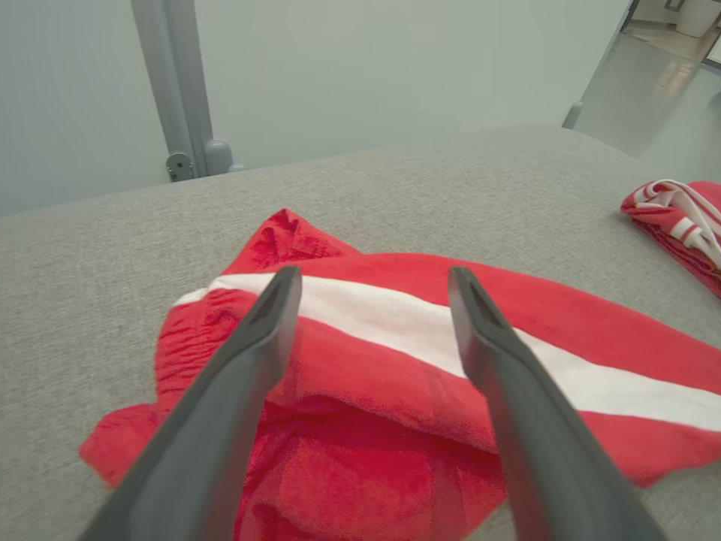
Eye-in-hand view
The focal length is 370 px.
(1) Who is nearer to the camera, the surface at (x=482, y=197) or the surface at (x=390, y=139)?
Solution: the surface at (x=482, y=197)
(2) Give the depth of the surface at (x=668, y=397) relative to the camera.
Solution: 15.8 centimetres
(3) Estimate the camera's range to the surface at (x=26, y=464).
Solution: 13.9 centimetres
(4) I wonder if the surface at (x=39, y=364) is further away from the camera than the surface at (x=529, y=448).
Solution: yes
